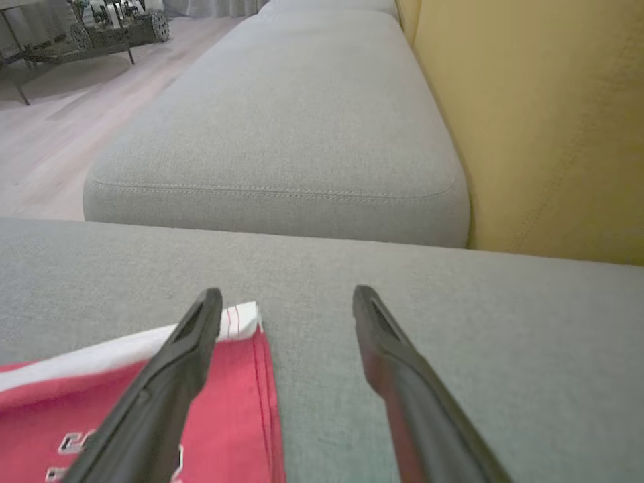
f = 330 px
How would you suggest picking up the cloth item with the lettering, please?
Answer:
Pinch a folded edge and lift gently
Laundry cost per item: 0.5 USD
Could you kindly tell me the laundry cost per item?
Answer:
0.5 USD
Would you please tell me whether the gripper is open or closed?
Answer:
Open
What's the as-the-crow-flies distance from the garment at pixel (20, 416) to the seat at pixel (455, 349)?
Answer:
approx. 234 mm
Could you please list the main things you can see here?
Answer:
Grey sofa, yellow cushion, red and white fabric, pale floor, wheeled equipment
